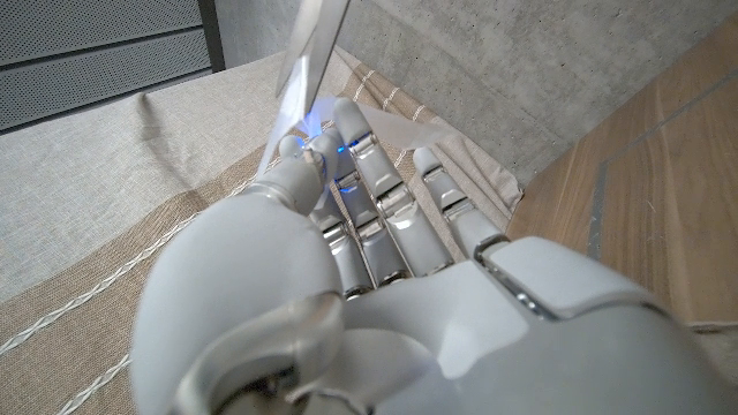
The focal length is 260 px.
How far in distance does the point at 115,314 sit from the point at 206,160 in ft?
0.943

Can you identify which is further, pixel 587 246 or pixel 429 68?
pixel 429 68

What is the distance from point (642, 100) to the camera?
505 millimetres

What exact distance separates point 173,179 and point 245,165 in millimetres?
130

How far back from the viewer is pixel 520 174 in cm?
78.8

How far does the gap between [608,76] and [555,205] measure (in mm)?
306

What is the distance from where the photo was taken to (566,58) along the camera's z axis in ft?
1.946

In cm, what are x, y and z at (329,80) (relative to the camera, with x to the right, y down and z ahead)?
(-10.8, -38.1, 80.1)

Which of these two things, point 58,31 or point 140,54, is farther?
point 140,54

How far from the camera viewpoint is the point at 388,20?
0.781m

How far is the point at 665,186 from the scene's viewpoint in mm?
308

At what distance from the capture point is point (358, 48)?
35.24 inches

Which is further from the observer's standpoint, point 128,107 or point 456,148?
point 456,148

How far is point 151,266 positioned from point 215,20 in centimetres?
135.5

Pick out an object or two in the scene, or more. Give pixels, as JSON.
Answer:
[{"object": "tape", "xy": [308, 63]}]

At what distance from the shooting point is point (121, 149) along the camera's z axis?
0.473 m

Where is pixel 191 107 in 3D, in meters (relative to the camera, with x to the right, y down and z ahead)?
(-0.395, -0.223, 0.592)

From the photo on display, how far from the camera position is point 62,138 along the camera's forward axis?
46.3cm
